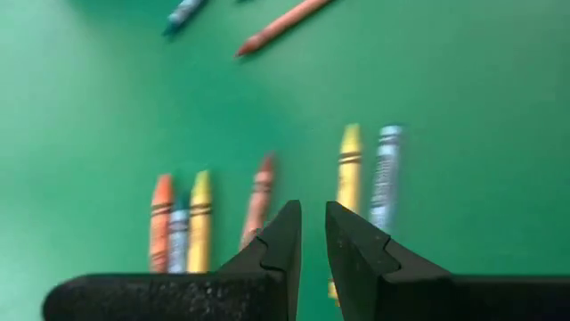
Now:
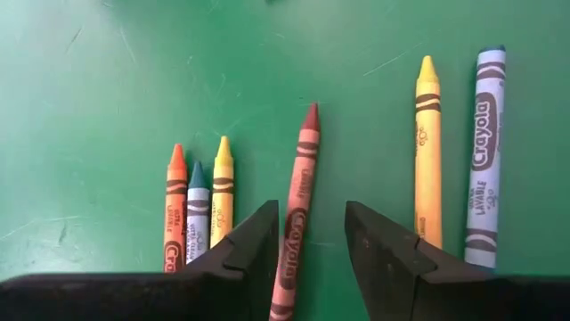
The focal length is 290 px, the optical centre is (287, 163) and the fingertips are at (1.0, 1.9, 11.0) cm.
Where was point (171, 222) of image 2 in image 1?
[158, 237]
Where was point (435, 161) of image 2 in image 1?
[355, 199]
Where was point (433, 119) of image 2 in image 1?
[356, 169]
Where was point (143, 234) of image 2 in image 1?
[131, 246]
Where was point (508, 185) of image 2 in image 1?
[399, 220]
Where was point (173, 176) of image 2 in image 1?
[161, 200]
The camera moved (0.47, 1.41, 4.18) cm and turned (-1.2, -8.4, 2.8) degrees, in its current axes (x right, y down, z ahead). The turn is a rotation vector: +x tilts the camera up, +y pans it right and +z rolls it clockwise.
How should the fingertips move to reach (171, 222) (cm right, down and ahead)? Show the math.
Match in image 1: (158, 237)
Lens distortion: small
With the camera's turn undone = (158, 237) rotated by (1.2, 8.4, -2.8) degrees = (210, 232)
Disparity in x = 210 - 171 = 39 px
Pixels from centre = 210 - 287 = -77 px
Depth = (focal length × move right - pixels from centre × move ahead) / disparity = (290 × 0.47 - (-77) × 4.18) / 39 = (136.3 - (-321.86)) / 39 = 458.16 / 39 = 11.7 cm
Right of the camera = (x - centre x) × depth / focal length = (171 - 287) × 11.7 / 290 = -4.7 cm
Down from the camera = (y - centre y) × depth / focal length = (222 - 163) × 11.7 / 290 = 2.4 cm
Offset = (right, down, depth) - fingertips = (-4.7, 2.4, 11.7) - (1.0, 1.9, 11.0) = (-5.7, 0.5, 0.7) cm
Between the fingers? no
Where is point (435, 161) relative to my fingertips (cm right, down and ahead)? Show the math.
Match in image 1: (355, 199)
Lens distortion: small
With the camera's turn undone = (355, 199) rotated by (1.2, 8.4, -2.8) degrees = (403, 190)
Disparity in x = 403 - 435 = -32 px
Pixels from centre = 403 - 287 = 116 px
Depth = (focal length × move right - pixels from centre × move ahead) / disparity = (290 × 0.47 - 116 × 4.18) / (-32) = (136.3 - 484.88) / (-32) = -348.58 / (-32) = 10.9 cm
Right of the camera = (x - centre x) × depth / focal length = (435 - 287) × 10.9 / 290 = 5.6 cm
Down from the camera = (y - centre y) × depth / focal length = (161 - 163) × 10.9 / 290 = -0.1 cm
Offset = (right, down, depth) - fingertips = (5.6, -0.1, 10.9) - (1.0, 1.9, 11.0) = (4.6, -2.0, -0.1) cm
Between the fingers? no
